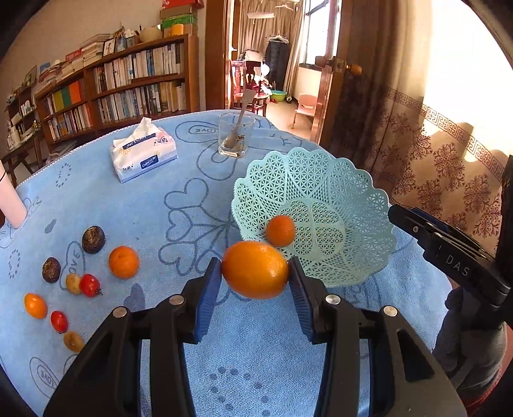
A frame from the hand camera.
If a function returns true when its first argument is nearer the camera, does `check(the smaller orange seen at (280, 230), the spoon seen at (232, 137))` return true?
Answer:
yes
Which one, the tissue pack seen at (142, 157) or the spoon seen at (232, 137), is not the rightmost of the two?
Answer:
the tissue pack
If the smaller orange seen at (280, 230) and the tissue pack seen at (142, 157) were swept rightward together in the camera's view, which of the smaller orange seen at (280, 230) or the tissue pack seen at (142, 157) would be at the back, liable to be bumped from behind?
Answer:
the tissue pack
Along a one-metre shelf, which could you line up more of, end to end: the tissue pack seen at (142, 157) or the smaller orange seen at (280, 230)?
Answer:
the smaller orange
